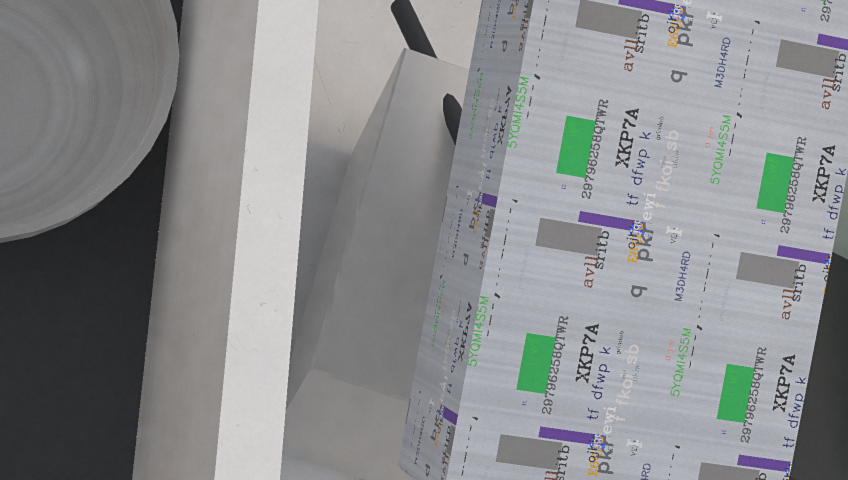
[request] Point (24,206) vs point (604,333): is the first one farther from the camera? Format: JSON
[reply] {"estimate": true}
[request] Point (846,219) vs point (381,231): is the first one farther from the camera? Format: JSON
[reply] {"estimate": true}
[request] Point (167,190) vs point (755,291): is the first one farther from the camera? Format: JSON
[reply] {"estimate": true}
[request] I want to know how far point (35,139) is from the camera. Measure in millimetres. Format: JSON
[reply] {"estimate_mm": 686}
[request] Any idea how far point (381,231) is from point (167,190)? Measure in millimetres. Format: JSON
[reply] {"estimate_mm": 91}
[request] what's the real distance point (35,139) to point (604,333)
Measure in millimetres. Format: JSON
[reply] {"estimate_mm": 248}
